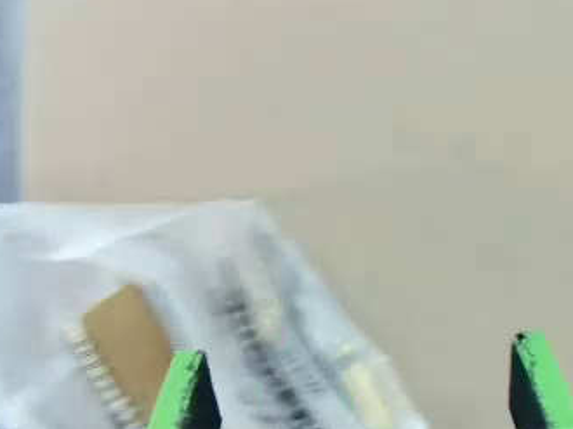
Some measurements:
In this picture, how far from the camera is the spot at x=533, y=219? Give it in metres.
0.512
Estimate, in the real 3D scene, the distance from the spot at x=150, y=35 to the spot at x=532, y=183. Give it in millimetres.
352
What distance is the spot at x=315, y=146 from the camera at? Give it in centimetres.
51.2
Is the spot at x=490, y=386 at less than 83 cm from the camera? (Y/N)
Y.
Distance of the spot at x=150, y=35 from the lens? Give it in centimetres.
51.4
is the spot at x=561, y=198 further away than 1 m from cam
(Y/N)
N.
